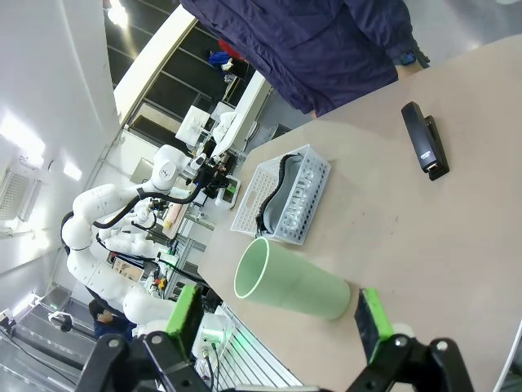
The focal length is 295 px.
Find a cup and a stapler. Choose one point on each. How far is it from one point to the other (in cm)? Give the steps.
Cup: pixel (294, 286), depth ≈ 36.9 cm
Stapler: pixel (424, 141), depth ≈ 35.5 cm
Offset in the image plane ≈ 26.2 cm
Depth offset = 36.9 − 35.5 = 1.4 cm
Distance = √(offset in the image plane² + depth offset²) = √(26.2² + 1.4²) = 26.2 cm
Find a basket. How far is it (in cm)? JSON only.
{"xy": [297, 192], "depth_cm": 60.1}
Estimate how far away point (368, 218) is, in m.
0.462
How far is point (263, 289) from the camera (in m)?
0.354
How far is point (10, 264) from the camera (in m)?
2.637
